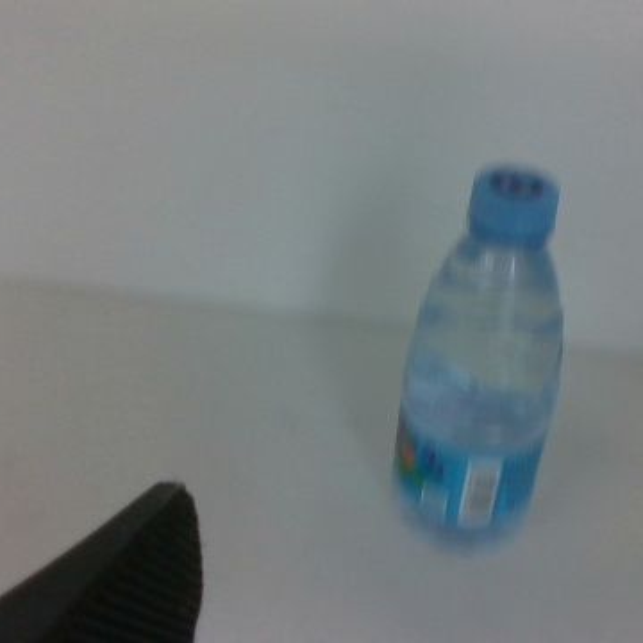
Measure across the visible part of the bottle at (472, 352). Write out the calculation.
True span ≈ 6.2 cm
Opposite edges: (410, 342), (560, 367)
Span in pixels = √((560 - 410)² + (367 - 342)²) = 152 px
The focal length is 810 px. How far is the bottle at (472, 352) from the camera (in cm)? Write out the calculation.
Depth = focal length · true span / span in pixels = 810 · 6.2 / 152 = 33.0 cm
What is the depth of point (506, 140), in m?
0.426
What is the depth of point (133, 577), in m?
0.095
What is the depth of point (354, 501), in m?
0.376
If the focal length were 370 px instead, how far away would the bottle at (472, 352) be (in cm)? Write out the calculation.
Depth = focal length · true span / span in pixels = 370 · 6.2 / 152 = 15.1 cm
